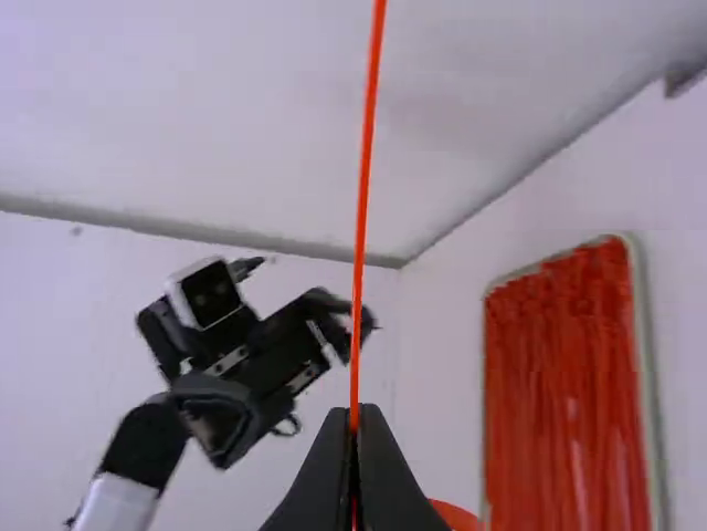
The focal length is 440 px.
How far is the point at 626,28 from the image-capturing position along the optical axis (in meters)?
0.38

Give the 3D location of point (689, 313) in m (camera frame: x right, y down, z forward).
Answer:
(0.260, 0.033, 0.333)

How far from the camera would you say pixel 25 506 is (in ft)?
2.46

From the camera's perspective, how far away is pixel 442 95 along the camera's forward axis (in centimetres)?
48.9

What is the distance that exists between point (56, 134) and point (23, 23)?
0.743 ft

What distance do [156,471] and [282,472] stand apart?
56.9 cm

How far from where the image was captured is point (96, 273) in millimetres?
881

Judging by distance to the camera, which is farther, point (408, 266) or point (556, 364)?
point (408, 266)

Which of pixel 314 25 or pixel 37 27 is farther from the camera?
pixel 37 27

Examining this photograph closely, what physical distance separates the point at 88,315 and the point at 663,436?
93.1 cm

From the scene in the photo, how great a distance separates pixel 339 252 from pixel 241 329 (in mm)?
705

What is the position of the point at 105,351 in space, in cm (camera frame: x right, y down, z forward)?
(-49.0, 15.8, 84.5)

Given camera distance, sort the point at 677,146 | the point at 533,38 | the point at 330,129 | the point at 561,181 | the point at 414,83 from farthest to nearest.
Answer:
1. the point at 330,129
2. the point at 561,181
3. the point at 414,83
4. the point at 533,38
5. the point at 677,146

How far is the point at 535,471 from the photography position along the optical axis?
0.46 metres

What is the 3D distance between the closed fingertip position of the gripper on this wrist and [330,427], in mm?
16

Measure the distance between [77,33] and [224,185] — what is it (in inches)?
12.82

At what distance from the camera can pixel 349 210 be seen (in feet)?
2.65

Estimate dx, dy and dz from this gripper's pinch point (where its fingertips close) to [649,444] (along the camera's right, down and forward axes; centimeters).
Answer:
(23.2, 10.2, 24.4)

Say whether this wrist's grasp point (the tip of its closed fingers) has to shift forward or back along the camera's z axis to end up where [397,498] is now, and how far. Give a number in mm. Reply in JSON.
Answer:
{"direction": "back", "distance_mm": 37}

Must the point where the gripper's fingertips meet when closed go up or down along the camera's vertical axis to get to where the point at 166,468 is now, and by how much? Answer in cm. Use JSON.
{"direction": "down", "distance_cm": 12.8}

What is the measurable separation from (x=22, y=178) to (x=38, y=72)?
36.6cm

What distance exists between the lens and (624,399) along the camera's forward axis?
0.36 m

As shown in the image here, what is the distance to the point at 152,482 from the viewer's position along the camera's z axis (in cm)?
34.9

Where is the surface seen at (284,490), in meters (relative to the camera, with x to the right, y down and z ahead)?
(-0.140, 0.437, 0.857)

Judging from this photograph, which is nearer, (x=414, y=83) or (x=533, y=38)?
(x=533, y=38)

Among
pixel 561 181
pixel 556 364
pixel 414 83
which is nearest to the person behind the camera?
pixel 556 364

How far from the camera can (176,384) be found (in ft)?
0.89
